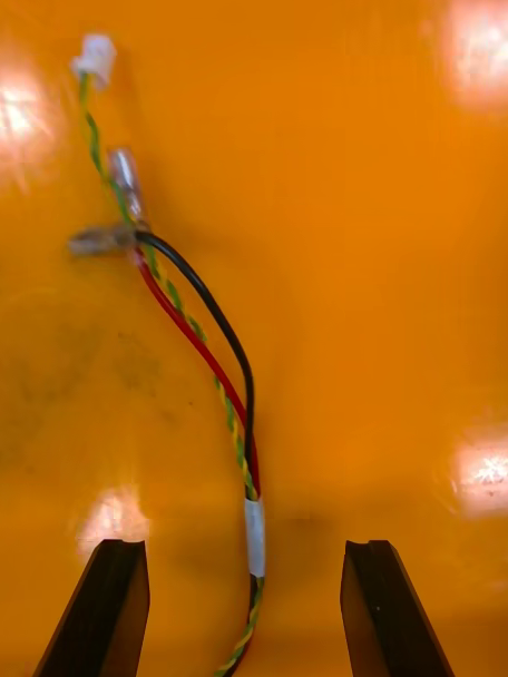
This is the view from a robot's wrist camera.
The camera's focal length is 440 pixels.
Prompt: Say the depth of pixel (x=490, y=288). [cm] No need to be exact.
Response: 10 centimeters

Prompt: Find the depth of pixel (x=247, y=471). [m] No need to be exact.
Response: 0.11 meters

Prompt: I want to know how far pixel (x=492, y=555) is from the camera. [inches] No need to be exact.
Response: 5 inches

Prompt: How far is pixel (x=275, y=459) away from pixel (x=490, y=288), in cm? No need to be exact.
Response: 6 centimeters

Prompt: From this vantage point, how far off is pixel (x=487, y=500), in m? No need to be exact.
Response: 0.11 meters

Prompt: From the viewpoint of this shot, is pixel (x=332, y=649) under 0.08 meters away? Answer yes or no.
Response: No

